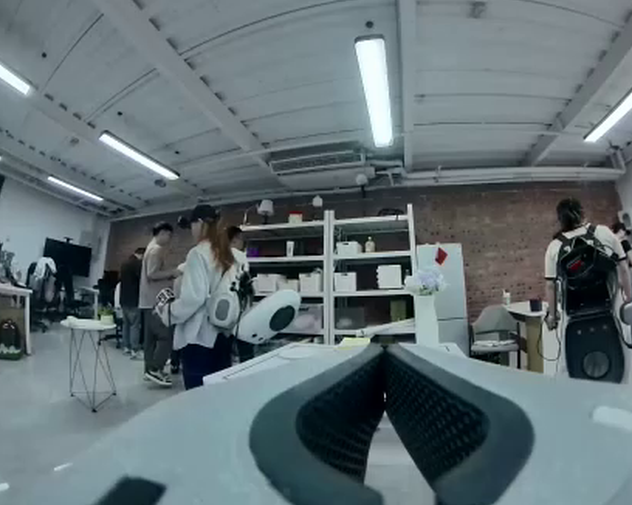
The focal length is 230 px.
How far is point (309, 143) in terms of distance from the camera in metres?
2.687

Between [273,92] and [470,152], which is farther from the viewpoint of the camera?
[470,152]

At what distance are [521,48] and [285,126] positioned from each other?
99.22 inches

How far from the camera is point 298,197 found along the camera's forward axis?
3718 millimetres

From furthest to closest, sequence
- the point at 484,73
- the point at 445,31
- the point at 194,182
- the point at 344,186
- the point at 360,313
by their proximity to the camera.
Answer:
the point at 194,182 > the point at 344,186 > the point at 360,313 > the point at 484,73 > the point at 445,31

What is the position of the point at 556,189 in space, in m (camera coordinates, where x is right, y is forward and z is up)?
(3.633, 2.280, 0.912)

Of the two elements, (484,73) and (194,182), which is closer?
(484,73)

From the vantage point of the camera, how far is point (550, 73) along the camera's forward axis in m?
1.051

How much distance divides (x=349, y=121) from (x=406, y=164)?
0.996m

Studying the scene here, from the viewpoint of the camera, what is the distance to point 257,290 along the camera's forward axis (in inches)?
116.12

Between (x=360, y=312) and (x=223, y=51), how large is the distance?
279.9 cm

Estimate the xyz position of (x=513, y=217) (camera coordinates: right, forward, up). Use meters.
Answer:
(2.772, 2.525, 0.454)

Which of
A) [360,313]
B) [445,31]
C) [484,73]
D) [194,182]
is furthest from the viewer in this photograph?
[194,182]

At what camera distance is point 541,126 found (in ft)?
5.622

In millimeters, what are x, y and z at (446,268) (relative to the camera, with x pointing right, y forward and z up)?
(1385, 2247, -202)

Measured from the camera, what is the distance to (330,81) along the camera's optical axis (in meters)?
1.831

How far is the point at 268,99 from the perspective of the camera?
2152mm

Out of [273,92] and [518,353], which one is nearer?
[518,353]

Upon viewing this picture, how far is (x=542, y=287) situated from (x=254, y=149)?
4.293 metres

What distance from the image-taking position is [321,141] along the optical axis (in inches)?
104.59

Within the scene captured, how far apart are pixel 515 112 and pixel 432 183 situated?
4.690 ft

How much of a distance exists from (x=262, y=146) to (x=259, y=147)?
7.6cm

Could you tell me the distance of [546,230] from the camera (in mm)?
2307
